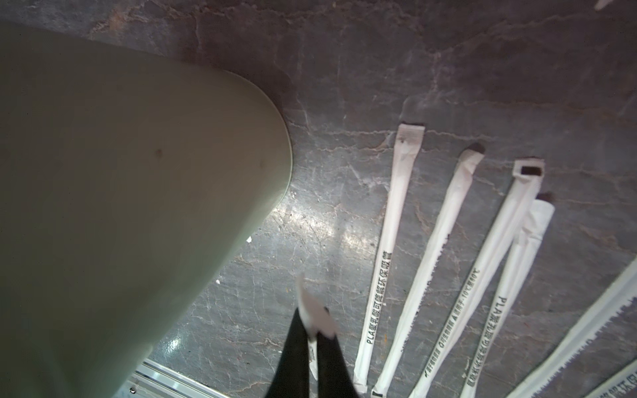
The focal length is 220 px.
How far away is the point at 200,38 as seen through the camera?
14.4 cm

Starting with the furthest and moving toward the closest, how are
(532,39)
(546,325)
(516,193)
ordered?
(546,325), (516,193), (532,39)

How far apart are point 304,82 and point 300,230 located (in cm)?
9.8

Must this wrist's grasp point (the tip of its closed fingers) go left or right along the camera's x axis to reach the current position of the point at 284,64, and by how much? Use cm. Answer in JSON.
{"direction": "left", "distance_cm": 1.9}

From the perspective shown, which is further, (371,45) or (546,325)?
(546,325)

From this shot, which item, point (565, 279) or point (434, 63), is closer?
point (434, 63)

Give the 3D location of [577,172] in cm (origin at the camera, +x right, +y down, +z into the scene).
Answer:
(14.7, -1.2, 12.5)

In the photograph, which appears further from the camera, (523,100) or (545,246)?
(545,246)

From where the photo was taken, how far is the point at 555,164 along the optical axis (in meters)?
0.126

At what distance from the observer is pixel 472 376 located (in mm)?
187

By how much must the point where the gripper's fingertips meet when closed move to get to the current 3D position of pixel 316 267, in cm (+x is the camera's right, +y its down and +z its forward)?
(0.1, 0.5, 9.0)

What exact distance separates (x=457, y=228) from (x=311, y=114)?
0.120 metres

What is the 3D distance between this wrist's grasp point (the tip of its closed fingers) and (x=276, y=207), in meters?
0.093

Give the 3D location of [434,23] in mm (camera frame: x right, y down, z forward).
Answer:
(63, -83, 116)

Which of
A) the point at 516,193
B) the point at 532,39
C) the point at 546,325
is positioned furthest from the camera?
the point at 546,325

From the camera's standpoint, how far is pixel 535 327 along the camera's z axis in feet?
0.530

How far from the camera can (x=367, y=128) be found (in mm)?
140

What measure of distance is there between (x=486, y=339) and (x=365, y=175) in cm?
15.1

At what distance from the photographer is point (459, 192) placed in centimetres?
13.8

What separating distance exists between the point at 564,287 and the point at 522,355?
0.207 ft

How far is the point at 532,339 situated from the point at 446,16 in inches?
8.43

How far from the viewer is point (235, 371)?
263mm

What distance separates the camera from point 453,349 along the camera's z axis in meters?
0.183

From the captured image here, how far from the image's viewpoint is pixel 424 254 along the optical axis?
16.2cm

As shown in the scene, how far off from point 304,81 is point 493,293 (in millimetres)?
190

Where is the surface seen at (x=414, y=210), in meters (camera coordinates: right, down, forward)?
(0.068, 0.010, 0.152)

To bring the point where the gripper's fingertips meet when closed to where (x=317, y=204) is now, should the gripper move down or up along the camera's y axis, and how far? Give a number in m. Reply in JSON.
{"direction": "up", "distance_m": 0.044}
